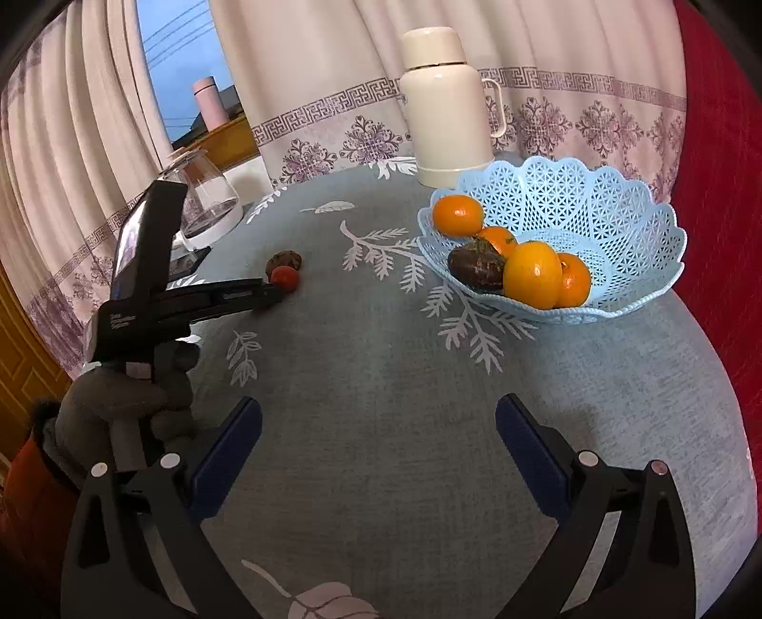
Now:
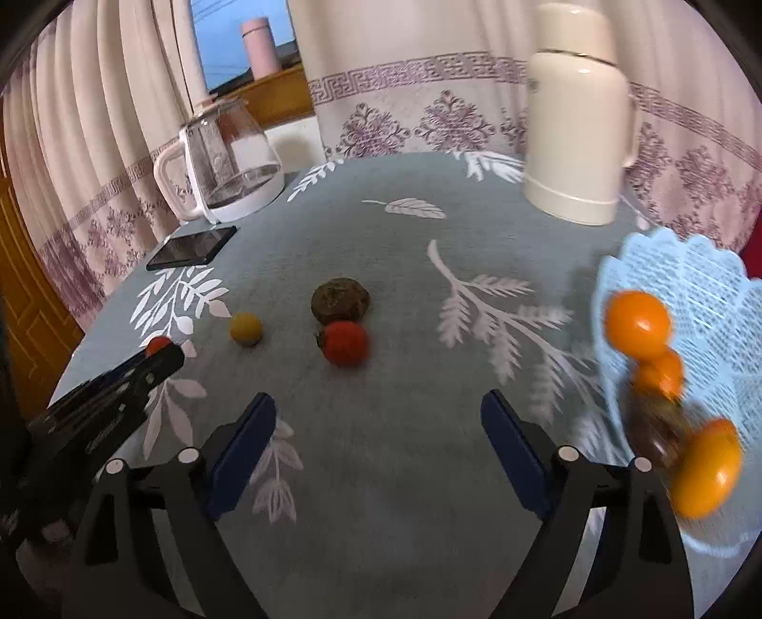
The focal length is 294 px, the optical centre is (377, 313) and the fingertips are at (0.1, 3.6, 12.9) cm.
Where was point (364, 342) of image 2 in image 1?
[297, 279]
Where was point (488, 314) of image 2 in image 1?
[375, 249]
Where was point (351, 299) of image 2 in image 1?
[288, 258]
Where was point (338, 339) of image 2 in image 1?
[279, 275]
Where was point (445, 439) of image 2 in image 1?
[346, 311]
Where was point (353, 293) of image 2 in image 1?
[290, 255]
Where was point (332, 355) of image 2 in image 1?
[277, 286]
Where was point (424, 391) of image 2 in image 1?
[333, 293]
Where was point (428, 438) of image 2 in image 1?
[335, 313]
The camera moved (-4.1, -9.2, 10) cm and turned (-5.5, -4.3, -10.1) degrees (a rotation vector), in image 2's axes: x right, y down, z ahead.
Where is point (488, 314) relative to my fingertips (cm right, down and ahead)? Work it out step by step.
In image 1: (375, 249)
Lens distortion: small
Corrected for the turn = (375, 249) rotated by (5.5, 4.3, 10.1) degrees = (411, 221)
Shift in y = 221 − 314 = -93 px
Pixels from centre = 221 − 313 = -92 px
Depth = (focal length × move down − pixels from centre × move ahead) / shift = (294 × (-9.2) − (-92) × 10) / (-93) = (-2704.8 − (-920)) / (-93) = -1784.8 / (-93) = 19.2 cm
Right of the camera ≈ 7.6 cm
Down from the camera ≈ 0.0 cm
From the fingertips = (right, down, depth) − fingertips = (7.6, 0.0, 19.2) − (0.1, 3.6, 12.9) = (7.5, -3.6, 6.3) cm
Is that point where the fingertips would close? no
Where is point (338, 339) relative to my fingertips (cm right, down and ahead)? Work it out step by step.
In image 1: (279, 275)
Lens distortion: small
Corrected for the turn = (279, 275) rotated by (5.5, 4.3, 10.1) degrees = (312, 232)
Shift in y = 232 − 339 = -107 px
Pixels from centre = 232 − 313 = -81 px
Depth = (focal length × move down − pixels from centre × move ahead) / shift = (294 × (-9.2) − (-81) × 10) / (-107) = (-2704.8 − (-810)) / (-107) = -1894.8 / (-107) = 17.7 cm
Right of the camera = (x − centre x) × depth / focal length = (338 − 377) × 17.7 / 294 = -2.3 cm
Down from the camera = (y − centre y) × depth / focal length = (339 − 313) × 17.7 / 294 = 1.6 cm
From the fingertips = (right, down, depth) − fingertips = (-2.3, 1.6, 17.7) − (0.1, 3.6, 12.9) = (-2.4, -2.0, 4.8) cm
Is that point where the fingertips would close? no
